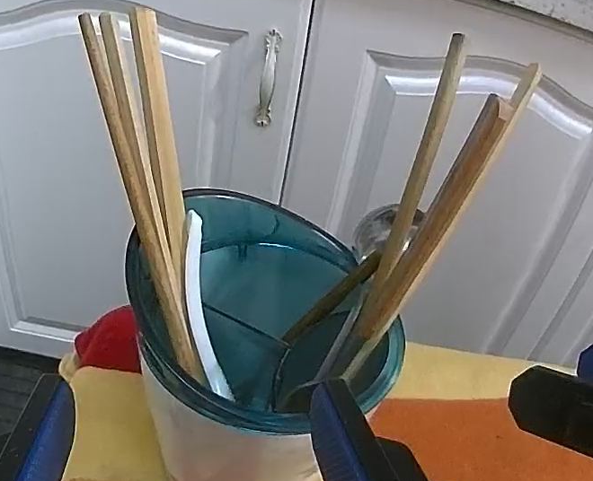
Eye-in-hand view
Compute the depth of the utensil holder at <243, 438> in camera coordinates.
The camera's distance to the utensil holder at <243, 438> comes out to 200 mm.
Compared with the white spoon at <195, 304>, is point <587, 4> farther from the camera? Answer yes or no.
Yes.
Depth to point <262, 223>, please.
The estimated depth of point <262, 223> from the camera is 280 mm.
